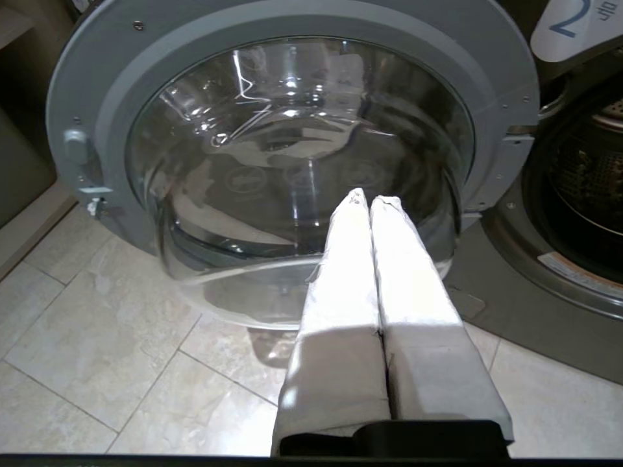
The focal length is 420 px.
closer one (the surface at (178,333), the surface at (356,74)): the surface at (356,74)
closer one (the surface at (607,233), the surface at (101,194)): the surface at (101,194)
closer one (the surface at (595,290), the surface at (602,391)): the surface at (595,290)
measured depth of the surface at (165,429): 0.926 m
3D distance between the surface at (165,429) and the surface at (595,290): 0.904 m
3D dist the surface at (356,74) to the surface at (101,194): 0.307 m
